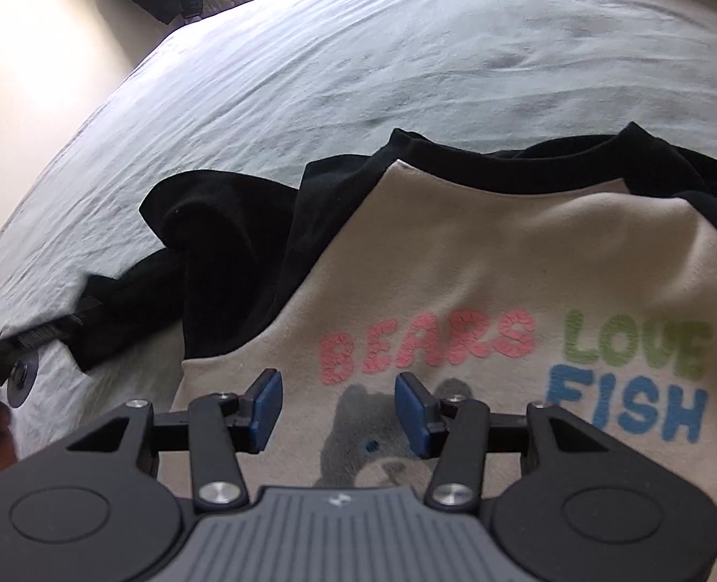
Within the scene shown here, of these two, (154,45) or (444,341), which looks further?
(154,45)

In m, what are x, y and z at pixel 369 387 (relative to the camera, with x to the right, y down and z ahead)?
(0.005, 0.046, 0.189)

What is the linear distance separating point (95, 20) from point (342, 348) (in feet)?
8.165

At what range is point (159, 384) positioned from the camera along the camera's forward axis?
0.244 m

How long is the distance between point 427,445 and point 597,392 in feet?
0.333

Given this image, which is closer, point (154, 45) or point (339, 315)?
point (339, 315)

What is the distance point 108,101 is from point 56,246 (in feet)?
3.028

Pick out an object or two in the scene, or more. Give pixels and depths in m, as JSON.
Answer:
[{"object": "pale grey-white wrinkled sheet", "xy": [440, 36], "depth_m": 0.395}]

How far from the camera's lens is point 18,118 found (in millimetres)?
1206

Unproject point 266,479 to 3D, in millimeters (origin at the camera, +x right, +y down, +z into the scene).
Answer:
(-45, 96, 181)

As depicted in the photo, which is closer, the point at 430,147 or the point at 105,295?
the point at 430,147

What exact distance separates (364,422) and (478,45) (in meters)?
0.391

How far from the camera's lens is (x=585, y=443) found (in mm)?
70

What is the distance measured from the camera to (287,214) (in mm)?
259

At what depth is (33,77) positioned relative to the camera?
1.232m

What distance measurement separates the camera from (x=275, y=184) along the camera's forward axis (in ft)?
0.877

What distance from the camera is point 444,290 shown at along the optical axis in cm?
19.3

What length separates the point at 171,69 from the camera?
90.5cm
